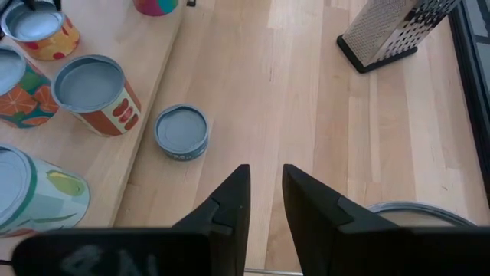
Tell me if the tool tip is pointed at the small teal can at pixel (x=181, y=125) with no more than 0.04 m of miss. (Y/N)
N.
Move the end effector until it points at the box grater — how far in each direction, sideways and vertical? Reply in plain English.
Go 0.18 m to the right and 0.08 m up.
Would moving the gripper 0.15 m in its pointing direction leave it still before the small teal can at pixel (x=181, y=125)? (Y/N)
Y.
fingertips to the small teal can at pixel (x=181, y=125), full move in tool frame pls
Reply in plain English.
Using the gripper's own axes, the move from the fingertips to the small teal can at pixel (x=181, y=125) is 0.09 m to the left, 0.04 m down and 0.19 m forward.
